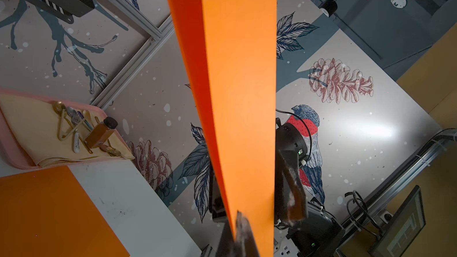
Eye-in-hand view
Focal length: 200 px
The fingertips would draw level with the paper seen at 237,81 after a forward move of 0.011 m.
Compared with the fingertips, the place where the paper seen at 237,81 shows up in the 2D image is higher.
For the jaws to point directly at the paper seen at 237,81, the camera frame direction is up.
